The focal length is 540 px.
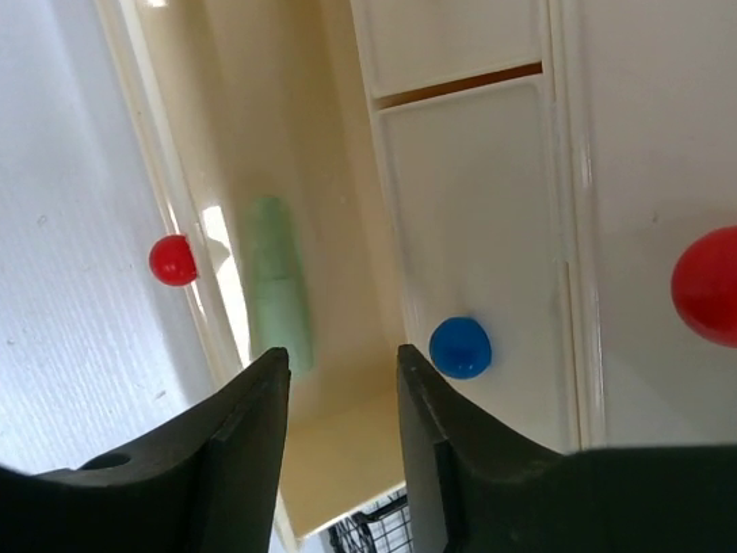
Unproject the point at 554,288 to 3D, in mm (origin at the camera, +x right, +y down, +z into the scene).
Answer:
(44, 3, 125)

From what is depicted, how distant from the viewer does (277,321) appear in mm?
261

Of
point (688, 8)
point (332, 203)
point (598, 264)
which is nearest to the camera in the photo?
point (688, 8)

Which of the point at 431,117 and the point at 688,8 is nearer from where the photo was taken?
the point at 688,8

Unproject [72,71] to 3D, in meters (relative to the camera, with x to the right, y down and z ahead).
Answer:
(-0.114, -0.079, 0.204)

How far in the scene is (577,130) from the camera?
0.11m

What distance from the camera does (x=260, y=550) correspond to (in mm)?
104

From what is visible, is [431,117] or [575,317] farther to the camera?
[431,117]

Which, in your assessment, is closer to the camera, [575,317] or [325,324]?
[575,317]

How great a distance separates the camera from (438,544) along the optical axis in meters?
0.07

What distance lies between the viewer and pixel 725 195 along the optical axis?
0.281 feet

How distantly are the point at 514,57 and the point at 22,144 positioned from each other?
18.3cm

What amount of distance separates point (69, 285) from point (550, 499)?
22.4 centimetres

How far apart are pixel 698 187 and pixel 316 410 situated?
221 millimetres

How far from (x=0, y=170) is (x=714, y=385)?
0.23m

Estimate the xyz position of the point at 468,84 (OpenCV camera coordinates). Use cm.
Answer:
(2.5, -4.8, 13.4)

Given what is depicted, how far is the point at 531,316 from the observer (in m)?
0.14

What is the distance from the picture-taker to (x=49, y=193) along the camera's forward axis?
20.7 cm

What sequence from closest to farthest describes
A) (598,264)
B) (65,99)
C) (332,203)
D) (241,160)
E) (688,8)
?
(688,8) → (598,264) → (65,99) → (241,160) → (332,203)

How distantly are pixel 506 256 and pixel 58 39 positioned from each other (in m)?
0.18

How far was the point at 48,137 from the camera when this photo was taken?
20.4 centimetres

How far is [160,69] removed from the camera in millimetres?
218

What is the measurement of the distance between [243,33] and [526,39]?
156 millimetres
